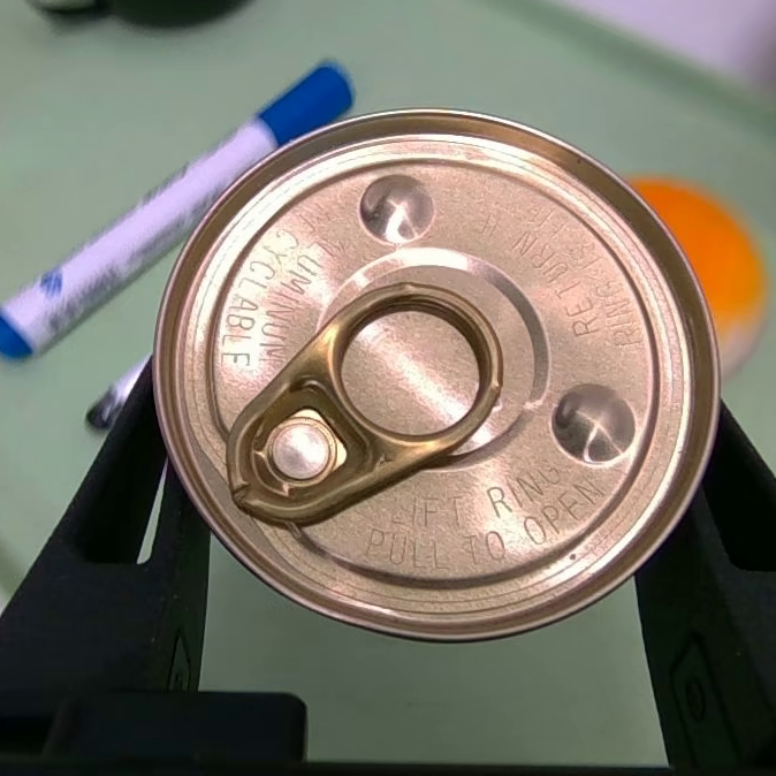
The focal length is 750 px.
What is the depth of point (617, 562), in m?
0.088
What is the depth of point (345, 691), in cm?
16.7
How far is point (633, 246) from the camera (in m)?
0.100
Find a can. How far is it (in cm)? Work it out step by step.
Pixel: (436, 380)
Opposite edges: (168, 285), (705, 464)
Apparent span = sqrt((705 - 168)^2 + (464 - 285)^2) = 566 px
Actual span: about 7.2 cm
Distance = focal length * actual span / apparent span = 750 * 7.2 / 566 = 9.5 cm
